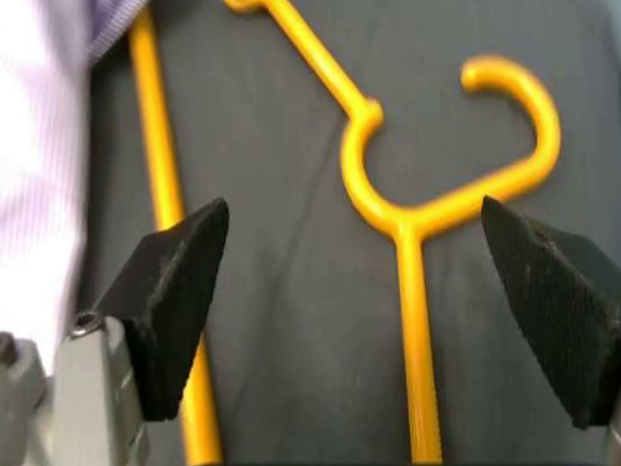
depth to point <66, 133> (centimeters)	16
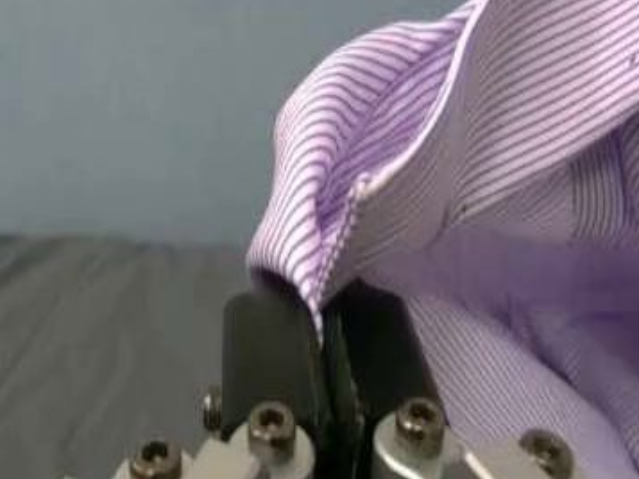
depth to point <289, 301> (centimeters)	13
